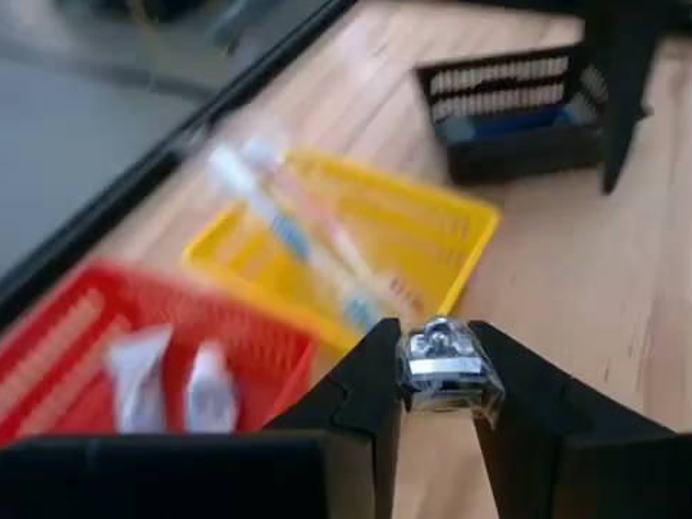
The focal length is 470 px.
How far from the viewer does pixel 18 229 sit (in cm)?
164.0

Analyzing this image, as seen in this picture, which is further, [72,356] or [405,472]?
[72,356]

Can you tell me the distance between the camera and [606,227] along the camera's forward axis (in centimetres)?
31.7

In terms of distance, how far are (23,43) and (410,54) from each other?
2.67m

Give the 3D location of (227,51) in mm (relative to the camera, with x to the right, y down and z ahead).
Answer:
(-560, -994, 2295)

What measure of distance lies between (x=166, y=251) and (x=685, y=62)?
0.51 m

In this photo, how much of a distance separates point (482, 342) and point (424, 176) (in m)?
0.30

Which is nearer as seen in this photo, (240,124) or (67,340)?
(67,340)

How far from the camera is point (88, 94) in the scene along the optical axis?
2.17 meters

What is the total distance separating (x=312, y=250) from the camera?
28.8 centimetres

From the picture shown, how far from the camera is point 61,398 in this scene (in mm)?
276

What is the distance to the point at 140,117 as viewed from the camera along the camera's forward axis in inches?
78.67

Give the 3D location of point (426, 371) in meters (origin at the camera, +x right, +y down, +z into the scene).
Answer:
(0.014, 0.020, 0.081)

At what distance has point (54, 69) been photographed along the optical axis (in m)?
2.36

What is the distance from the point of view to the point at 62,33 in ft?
8.17

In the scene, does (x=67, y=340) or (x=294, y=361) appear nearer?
(x=294, y=361)

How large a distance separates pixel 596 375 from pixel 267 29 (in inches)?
99.98

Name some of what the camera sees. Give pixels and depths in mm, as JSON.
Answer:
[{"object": "red basket", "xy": [58, 378], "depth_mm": 273}, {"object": "black basket", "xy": [506, 65], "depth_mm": 386}]
